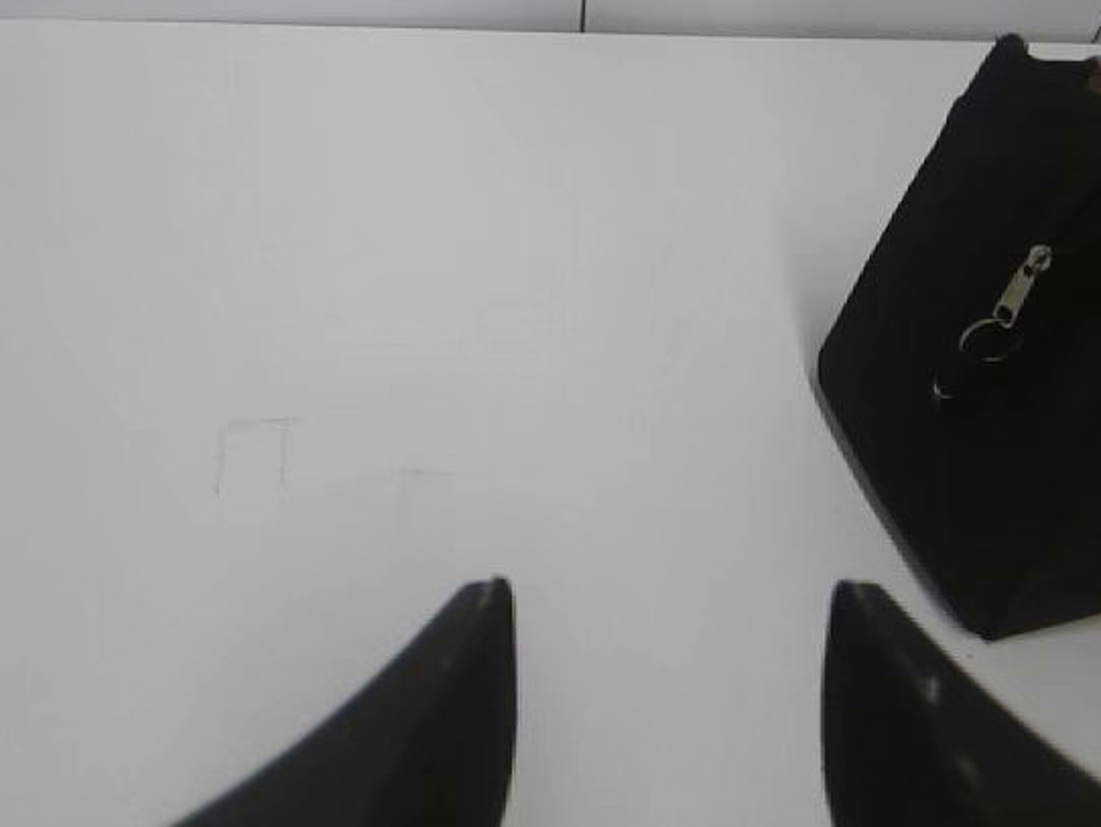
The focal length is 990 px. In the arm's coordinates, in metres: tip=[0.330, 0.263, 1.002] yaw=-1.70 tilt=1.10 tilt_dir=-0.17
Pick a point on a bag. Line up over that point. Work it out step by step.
Bag: pixel (1077, 399)
Going straight down, the gripper lands: below the picture
Error right in the picture ≈ 0.138 m
Error up in the picture ≈ 0.153 m
Picture right, in the arm's axes = (cos(yaw), sin(yaw)) = (cos(-1.70), sin(-1.70)) = (-0.129, -0.992)
Picture up, in the arm's axes = (-sin(yaw), cos(yaw)) = (0.992, -0.129)
Move = error right · picture right + error up · picture up = 0.138 · (-0.129, -0.992) + 0.153 · (0.992, -0.129) = (0.134, -0.157) m
New position = tip + move = (0.330, 0.263) + (0.134, -0.157) = (0.464, 0.106) m
Length of the move = √(0.134² + (-0.157)²) = 0.206 m
Lined up before the move (within 0.02 m)? 0.206 ≥ 0.02, so no
